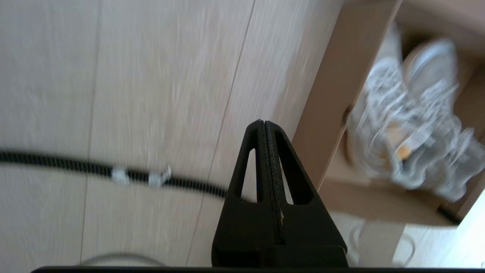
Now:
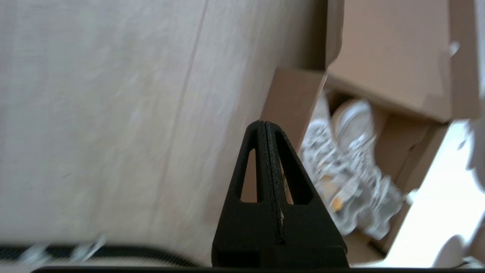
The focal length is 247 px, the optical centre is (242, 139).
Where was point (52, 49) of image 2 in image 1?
out of view
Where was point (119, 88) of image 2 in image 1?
[188, 26]
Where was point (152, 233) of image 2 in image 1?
[212, 171]
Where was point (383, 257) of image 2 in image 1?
[455, 223]
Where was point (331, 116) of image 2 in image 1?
[403, 58]
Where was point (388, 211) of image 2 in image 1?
[467, 171]
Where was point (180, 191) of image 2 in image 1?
[239, 132]
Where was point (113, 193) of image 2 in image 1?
[180, 127]
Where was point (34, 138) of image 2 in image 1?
[120, 71]
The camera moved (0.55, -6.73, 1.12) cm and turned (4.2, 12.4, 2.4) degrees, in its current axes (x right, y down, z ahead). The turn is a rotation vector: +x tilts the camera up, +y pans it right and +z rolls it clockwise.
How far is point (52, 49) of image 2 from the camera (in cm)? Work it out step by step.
Match in image 1: out of view, so can't triangulate
Depth by eye ≈ 29.9 cm
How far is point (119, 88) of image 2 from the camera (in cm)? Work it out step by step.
Match in image 1: (188, 26)
Lens distortion: small
With the camera's turn undone = (188, 26) rotated by (-4.2, -12.4, -2.4) degrees = (126, 43)
Shift in y = 43 - 88 = -45 px
Pixels from centre = 43 - 139 = -96 px
Depth = (focal length · move down - pixels from centre · move ahead) / shift = (247 · (-6.73) - (-96) · 1.12) / (-45) = (-1662.31 - (-107.52)) / (-45) = -1554.79 / (-45) = 34.6 cm
